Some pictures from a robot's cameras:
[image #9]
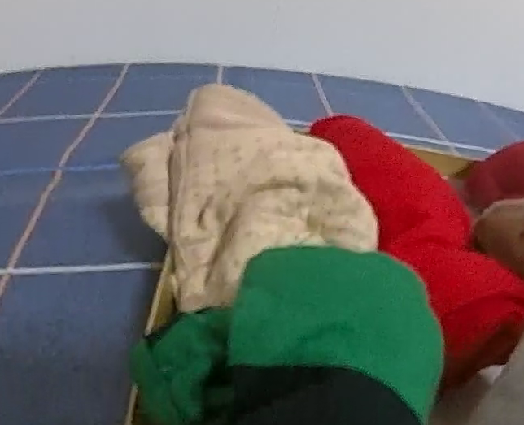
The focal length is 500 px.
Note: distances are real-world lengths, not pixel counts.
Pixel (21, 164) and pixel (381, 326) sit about 26.5 centimeters from each other.
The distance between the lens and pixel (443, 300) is 14.8 centimeters.
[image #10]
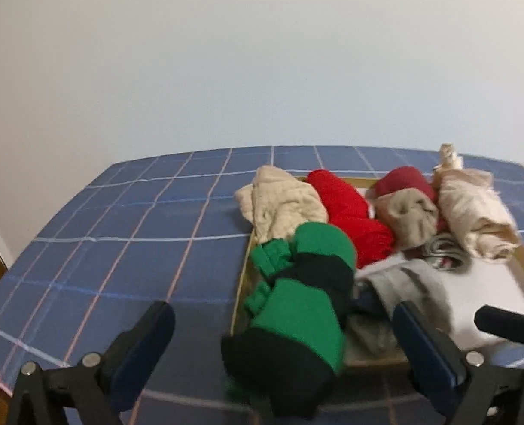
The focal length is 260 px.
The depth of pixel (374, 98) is 48.6 centimeters.
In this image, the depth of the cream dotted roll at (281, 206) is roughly 24.0 centimeters.
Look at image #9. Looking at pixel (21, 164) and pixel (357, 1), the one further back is pixel (357, 1).
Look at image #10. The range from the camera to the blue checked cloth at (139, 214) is 36.2 centimeters.
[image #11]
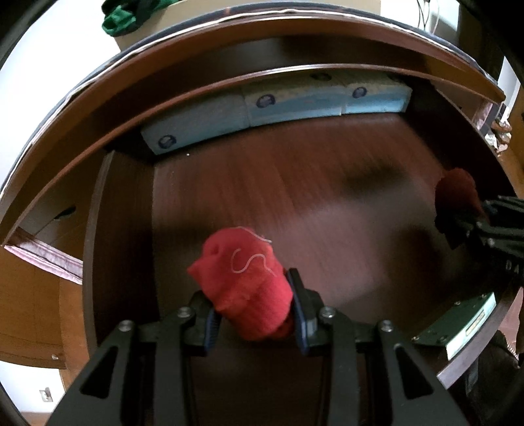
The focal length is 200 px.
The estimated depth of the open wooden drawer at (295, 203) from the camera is 18.4 centimeters.
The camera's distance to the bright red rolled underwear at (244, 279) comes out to 8.5 centimeters.
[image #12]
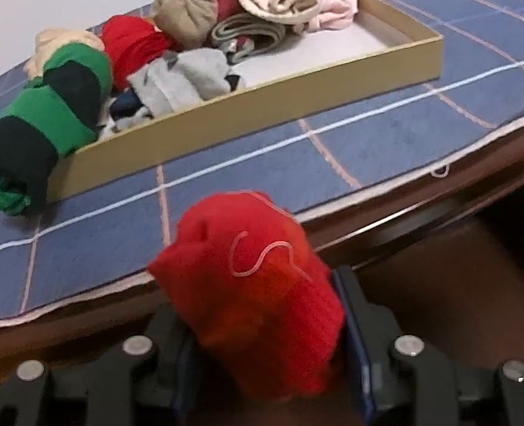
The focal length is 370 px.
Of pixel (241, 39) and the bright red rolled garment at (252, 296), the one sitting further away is pixel (241, 39).
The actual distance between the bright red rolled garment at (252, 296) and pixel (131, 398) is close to 3.7 centimeters.
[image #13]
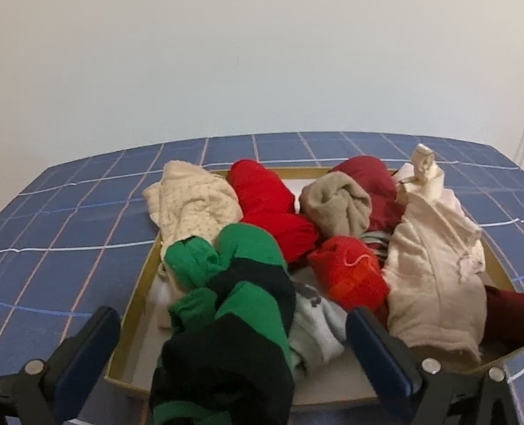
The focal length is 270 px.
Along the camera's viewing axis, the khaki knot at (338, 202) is 18.5 centimeters out.
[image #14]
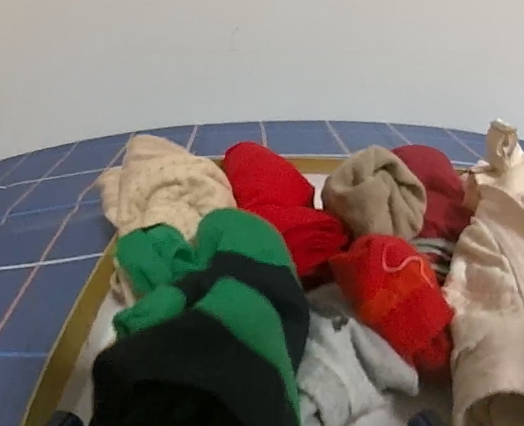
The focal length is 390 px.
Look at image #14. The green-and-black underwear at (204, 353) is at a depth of 8.3 centimeters.
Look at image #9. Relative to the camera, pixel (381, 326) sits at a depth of 9.9 centimeters.
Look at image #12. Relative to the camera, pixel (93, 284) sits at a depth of 16.4 centimeters.
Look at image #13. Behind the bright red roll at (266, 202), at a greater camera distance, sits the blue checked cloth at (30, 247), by 3.5 centimeters.
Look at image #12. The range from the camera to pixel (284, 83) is 19.8 centimeters.
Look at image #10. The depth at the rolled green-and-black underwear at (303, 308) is 12.8 centimeters.
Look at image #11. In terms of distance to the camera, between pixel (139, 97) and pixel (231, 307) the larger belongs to pixel (139, 97).
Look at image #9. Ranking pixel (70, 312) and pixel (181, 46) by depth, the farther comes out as pixel (181, 46).
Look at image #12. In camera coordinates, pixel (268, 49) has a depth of 28.4 centimeters.
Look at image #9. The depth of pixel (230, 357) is 10.3 centimeters.
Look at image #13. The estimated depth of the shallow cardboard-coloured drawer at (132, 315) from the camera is 16.4 centimeters.
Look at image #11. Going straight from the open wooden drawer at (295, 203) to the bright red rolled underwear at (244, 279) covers 11.6 centimeters.
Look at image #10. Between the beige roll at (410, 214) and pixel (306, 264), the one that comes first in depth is pixel (306, 264).
